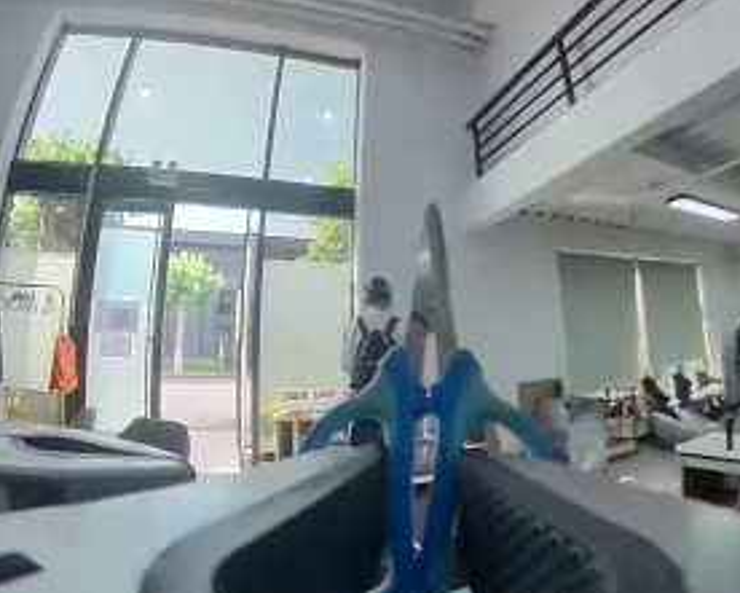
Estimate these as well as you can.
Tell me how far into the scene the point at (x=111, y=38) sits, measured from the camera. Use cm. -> 369.3 cm
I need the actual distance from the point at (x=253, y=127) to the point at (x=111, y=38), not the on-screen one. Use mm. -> 2000 mm
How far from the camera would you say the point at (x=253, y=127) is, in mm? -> 4047 mm
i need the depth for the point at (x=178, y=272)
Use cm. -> 375.1 cm
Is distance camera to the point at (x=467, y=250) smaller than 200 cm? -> Nope
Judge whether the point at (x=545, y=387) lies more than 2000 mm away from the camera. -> Yep
